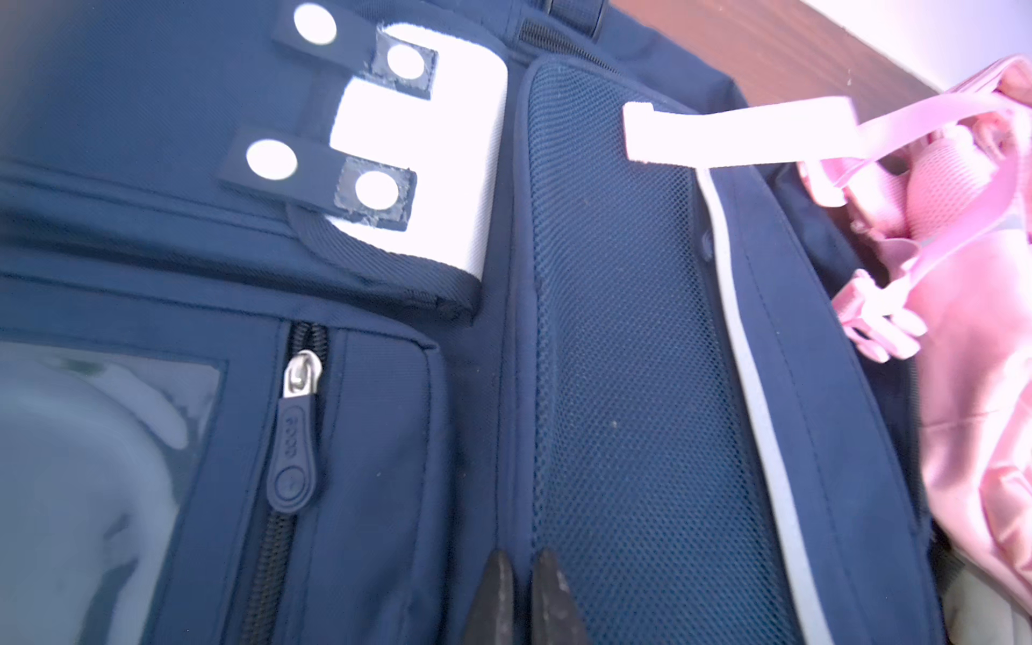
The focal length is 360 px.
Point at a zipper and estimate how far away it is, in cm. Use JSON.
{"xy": [292, 475], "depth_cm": 9.8}
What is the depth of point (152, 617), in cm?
8.5
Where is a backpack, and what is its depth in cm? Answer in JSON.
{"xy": [385, 337], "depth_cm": 12.0}
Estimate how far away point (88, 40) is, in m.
0.115
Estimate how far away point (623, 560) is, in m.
0.093
